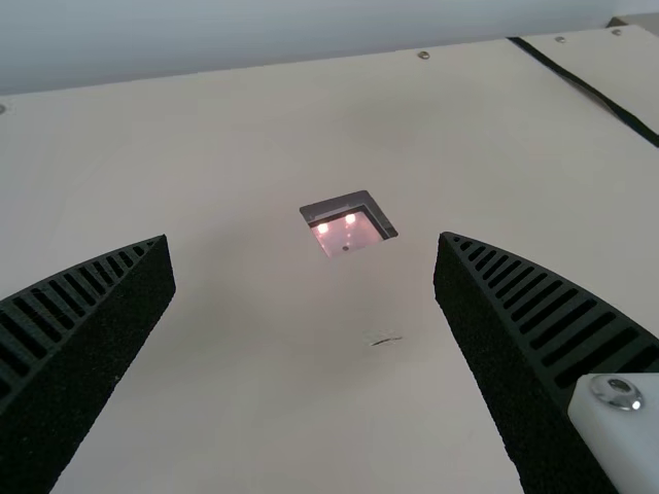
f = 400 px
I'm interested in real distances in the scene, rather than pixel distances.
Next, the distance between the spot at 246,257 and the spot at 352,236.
Best guess: 80 mm.
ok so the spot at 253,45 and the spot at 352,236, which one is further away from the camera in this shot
That would be the spot at 253,45.
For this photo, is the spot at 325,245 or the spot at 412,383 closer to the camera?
The spot at 412,383 is closest.
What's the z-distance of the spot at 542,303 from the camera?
87 mm or so.
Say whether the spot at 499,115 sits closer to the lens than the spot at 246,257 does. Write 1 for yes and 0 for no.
0
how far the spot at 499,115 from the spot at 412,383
About 326 mm apart.
